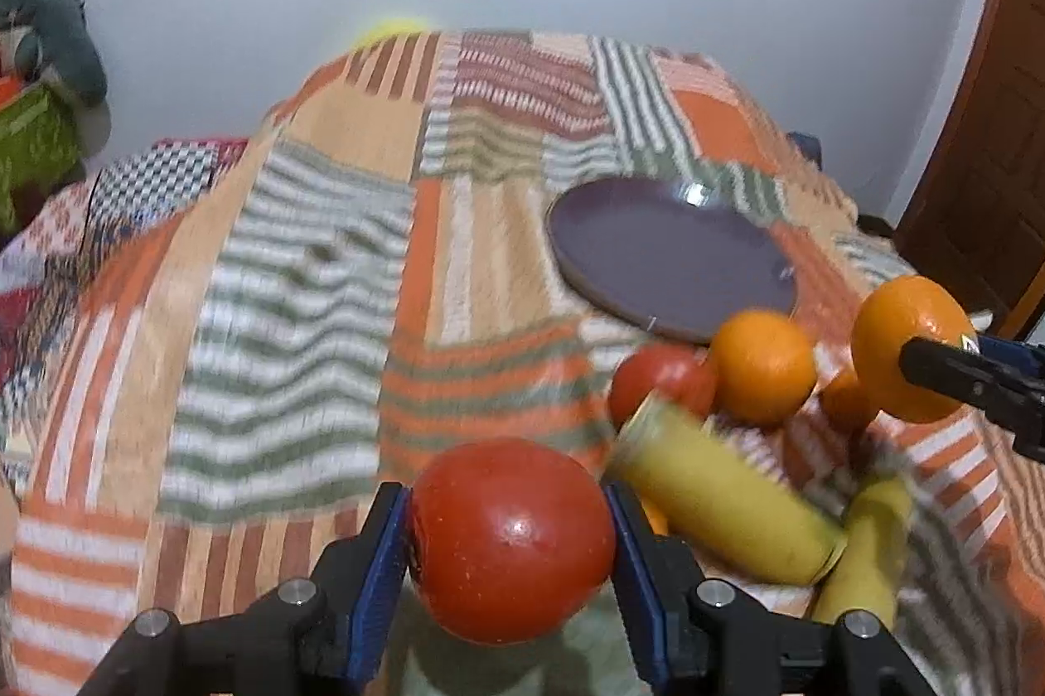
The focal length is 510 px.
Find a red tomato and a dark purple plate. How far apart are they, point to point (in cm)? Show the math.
Red tomato: at (510, 520), depth ~ 9.1 cm
Dark purple plate: at (662, 255), depth ~ 35.8 cm
Offset across the image ~ 15.6 cm
Depth offset = 35.8 - 9.1 = 26.7 cm
Distance = sqrt(offset across the image**2 + depth offset**2) = sqrt(15.6**2 + 26.7**2) = 30.9 cm
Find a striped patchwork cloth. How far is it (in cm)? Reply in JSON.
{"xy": [363, 304], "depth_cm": 27.9}
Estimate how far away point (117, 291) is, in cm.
22.1
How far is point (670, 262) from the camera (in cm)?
35.4
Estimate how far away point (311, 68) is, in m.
1.090
